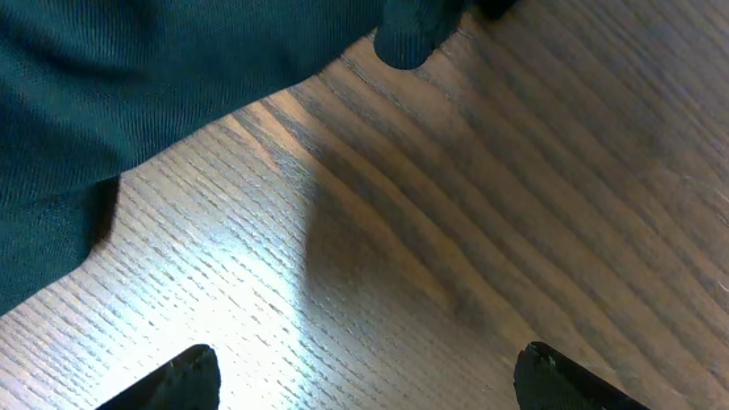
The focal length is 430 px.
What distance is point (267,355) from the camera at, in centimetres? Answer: 14.8 centimetres
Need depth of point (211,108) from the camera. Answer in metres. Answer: 0.133 metres
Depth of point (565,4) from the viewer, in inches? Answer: 5.7 inches
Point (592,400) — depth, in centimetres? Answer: 6.7 centimetres
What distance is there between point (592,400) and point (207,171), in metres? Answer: 0.126 metres
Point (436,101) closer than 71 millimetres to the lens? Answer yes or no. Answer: No
